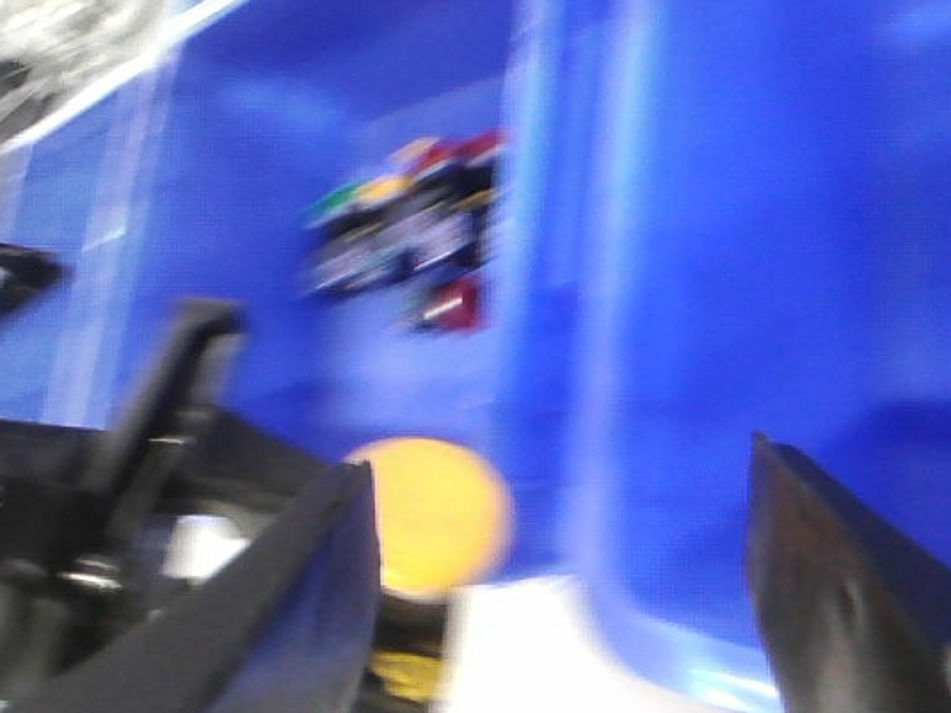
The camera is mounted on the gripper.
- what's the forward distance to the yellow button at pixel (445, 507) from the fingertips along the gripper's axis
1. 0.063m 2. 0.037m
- 1. 0.063m
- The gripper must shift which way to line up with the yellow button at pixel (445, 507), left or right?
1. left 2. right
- 1. left
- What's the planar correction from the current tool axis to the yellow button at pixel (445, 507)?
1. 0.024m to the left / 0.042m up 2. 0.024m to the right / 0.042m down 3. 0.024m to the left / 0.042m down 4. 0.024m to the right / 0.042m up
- 3. 0.024m to the left / 0.042m down
